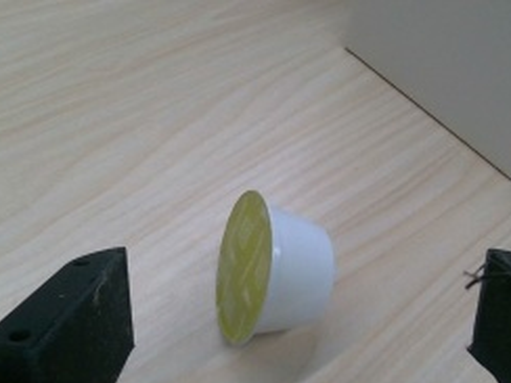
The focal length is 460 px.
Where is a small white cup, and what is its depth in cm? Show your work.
Position in the image: (277, 250)
Edges: (270, 331), (282, 210)
Size in pixels = √((282 - 270)² + (331 - 210)²) = 122 px
True size ≈ 4.0 cm
Depth = focal length × true size / size in pixels = 460 × 4.0 / 122 = 15.1 cm
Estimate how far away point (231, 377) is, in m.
0.166
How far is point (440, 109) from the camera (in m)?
0.240
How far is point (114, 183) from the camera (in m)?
0.208
